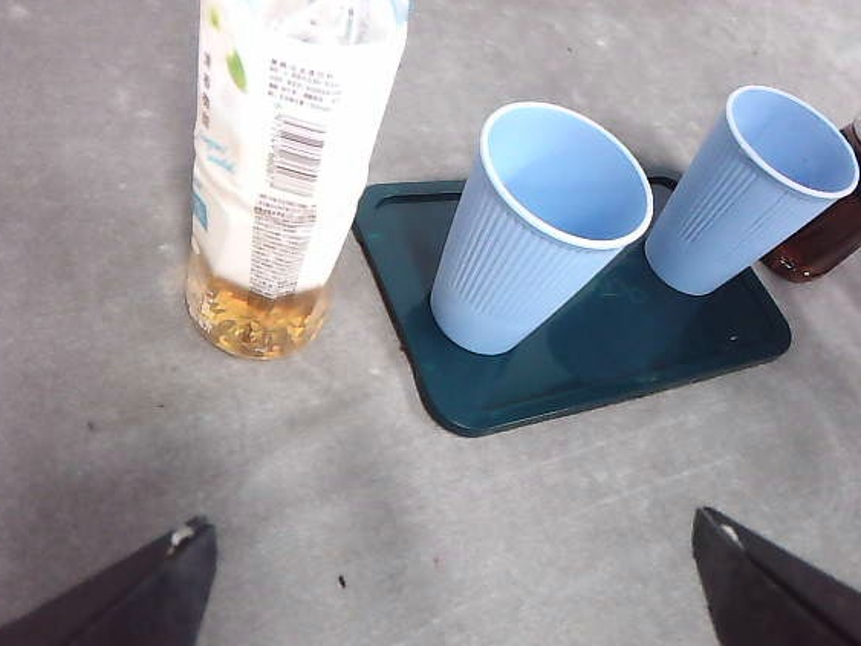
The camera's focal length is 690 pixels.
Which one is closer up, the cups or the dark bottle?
cups
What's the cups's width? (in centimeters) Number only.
7.5
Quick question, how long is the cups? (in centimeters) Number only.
12.1
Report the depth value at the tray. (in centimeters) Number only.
39.7
